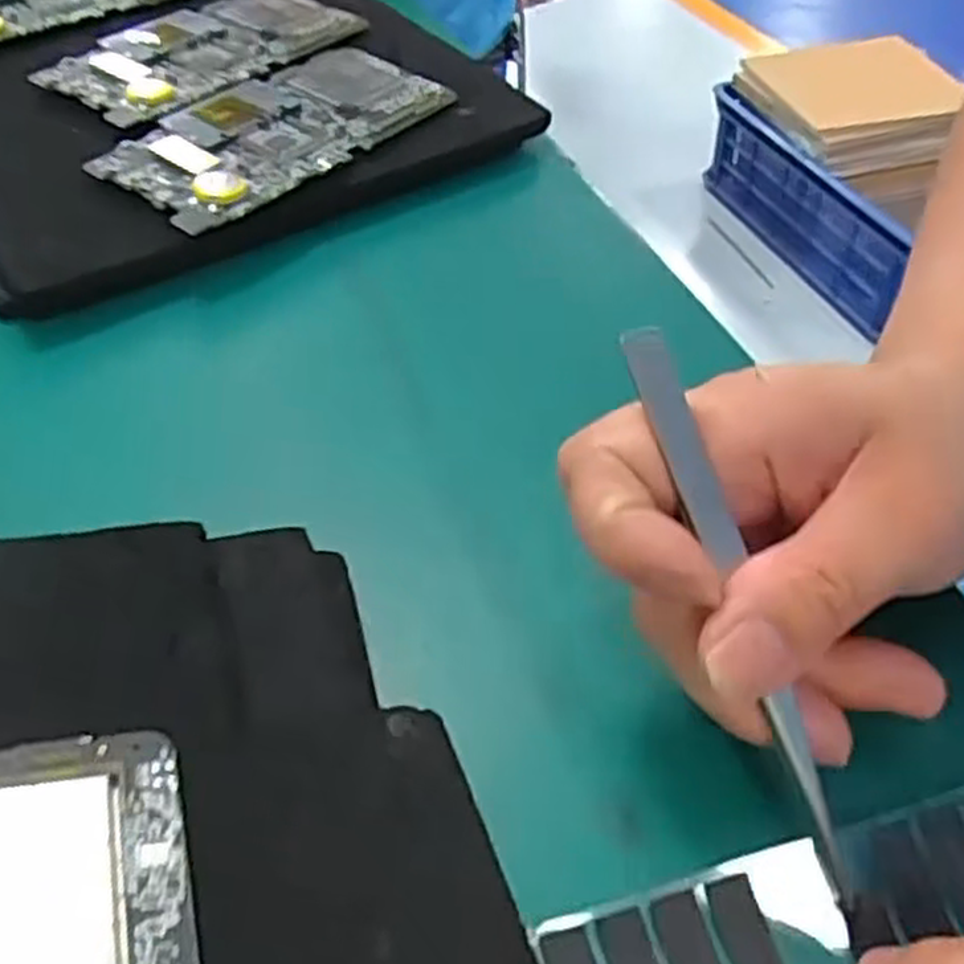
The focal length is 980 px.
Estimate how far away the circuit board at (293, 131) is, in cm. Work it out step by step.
Edge pixels: (86, 172), (455, 96)
Physical size ~ 16.3 cm
Size in the image = sqrt((455 - 86)**2 + (172 - 96)**2) = 377 px
Distance = focal length * physical size / size in the image = 980 * 16.3 / 377 = 42.4 cm
